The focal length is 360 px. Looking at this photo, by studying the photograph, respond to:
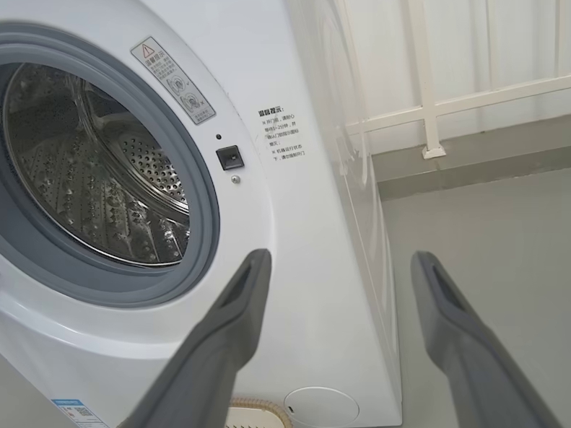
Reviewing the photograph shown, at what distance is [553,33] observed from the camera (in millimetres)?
856

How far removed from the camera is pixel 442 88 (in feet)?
3.250

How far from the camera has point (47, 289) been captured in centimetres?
50.0

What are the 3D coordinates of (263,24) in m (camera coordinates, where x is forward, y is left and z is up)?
(0.267, 0.016, 0.142)

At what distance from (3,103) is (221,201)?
28.5cm

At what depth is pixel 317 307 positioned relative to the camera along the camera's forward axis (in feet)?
1.300

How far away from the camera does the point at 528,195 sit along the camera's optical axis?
856 millimetres

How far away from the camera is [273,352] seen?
0.449 metres

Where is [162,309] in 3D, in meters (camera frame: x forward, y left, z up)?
(0.482, 0.155, -0.121)

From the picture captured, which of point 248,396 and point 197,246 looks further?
point 248,396

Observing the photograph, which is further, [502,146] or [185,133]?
[502,146]

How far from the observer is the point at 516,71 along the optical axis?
924mm

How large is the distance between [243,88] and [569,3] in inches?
40.55

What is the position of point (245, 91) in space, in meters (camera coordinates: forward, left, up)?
(0.293, 0.032, 0.100)

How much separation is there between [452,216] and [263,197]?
69.9 centimetres

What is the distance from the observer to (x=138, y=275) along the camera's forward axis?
49.7cm

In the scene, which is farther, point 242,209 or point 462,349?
point 242,209

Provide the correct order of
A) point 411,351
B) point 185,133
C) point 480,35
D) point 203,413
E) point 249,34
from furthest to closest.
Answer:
point 480,35
point 411,351
point 185,133
point 249,34
point 203,413

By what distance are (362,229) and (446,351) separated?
32.3cm

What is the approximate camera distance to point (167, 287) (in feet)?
1.495

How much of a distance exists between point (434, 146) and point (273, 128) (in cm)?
86.8

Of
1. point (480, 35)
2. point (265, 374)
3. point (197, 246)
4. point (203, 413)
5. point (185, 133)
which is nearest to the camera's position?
point (203, 413)

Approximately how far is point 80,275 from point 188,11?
1.223 ft
